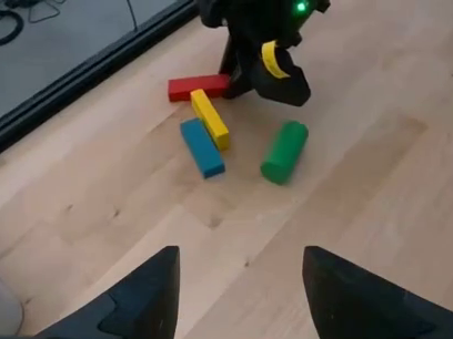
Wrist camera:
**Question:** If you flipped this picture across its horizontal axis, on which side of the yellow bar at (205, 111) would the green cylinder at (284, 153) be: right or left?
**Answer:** right

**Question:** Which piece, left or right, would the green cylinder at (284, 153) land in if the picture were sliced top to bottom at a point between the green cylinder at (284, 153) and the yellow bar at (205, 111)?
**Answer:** right

